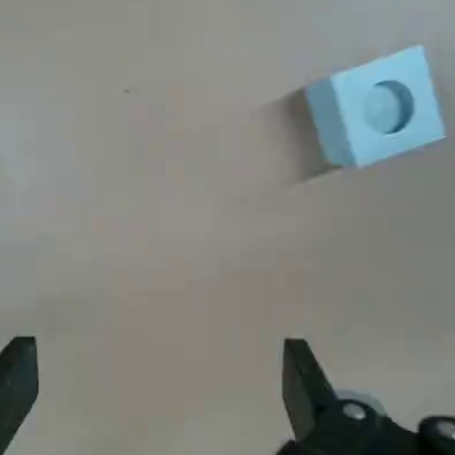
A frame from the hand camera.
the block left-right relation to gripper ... right
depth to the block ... 424 mm
